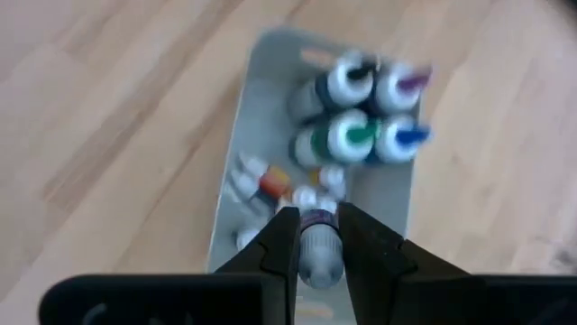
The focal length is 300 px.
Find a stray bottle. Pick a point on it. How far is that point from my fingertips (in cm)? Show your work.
Where the fingertips would meet: pixel (318, 212), depth ≈ 10.9 cm
Stray bottle: pixel (341, 87), depth ≈ 18.9 cm
Ahead = object depth - fingertip depth = 18.9 - 10.9 = 8.0 cm
Right of the fingertips ≈ 2.2 cm
Down from the fingertips ≈ -6.6 cm
Distance = sqrt(ahead^2 + right^2 + down^2) = sqrt(8.0^2 + 2.2^2 + (-6.6)^2) = 10.6 cm
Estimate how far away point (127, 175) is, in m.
0.230
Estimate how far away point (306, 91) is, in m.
0.228
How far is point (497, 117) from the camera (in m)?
0.365
